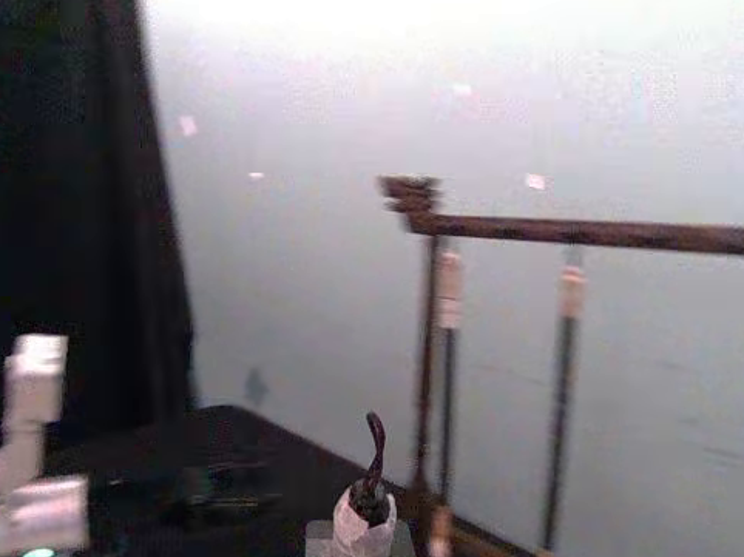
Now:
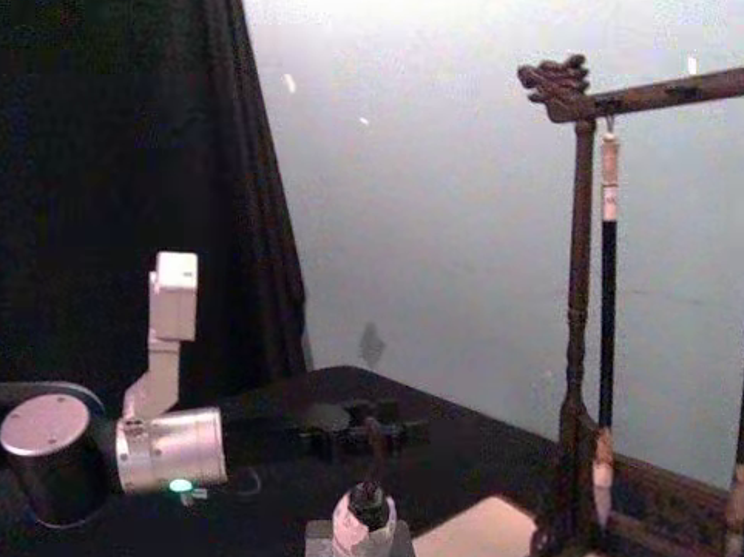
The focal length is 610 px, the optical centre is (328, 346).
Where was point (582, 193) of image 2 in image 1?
[428, 296]
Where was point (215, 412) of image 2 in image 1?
[81, 480]
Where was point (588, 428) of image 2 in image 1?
[429, 503]
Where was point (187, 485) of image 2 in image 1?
[47, 552]
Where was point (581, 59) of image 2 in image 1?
[429, 182]
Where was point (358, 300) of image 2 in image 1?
[245, 343]
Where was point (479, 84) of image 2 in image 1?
[361, 161]
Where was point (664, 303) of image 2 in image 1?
[509, 381]
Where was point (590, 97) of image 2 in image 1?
[435, 217]
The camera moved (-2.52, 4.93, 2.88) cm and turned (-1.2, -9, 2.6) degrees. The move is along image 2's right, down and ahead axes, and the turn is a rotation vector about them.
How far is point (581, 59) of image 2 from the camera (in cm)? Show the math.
Match in image 1: (429, 182)
Lens distortion: small
Corrected for the turn = (429, 182) rotated by (1.2, 9, -2.6) degrees = (524, 155)
Shift in y = 155 - 59 = 96 px
Pixels from centre = 155 - 346 = -191 px
Depth = (focal length * move down - pixels from centre * move ahead) / shift = (610 * 4.93 - (-191) * 2.88) / 96 = (3007.3 - (-550.08)) / 96 = 3557.38 / 96 = 37.1 cm
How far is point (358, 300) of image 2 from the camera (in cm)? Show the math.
Match in image 1: (245, 343)
Lens distortion: small
Corrected for the turn = (245, 343) rotated by (1.2, 9, -2.6) degrees = (341, 332)
Shift in y = 332 - 300 = 32 px
Pixels from centre = 332 - 346 = -14 px
Depth = (focal length * move down - pixels from centre * move ahead) / shift = (610 * 4.93 - (-14) * 2.88) / 32 = (3007.3 - (-40.32)) / 32 = 3047.62 / 32 = 95.2 cm
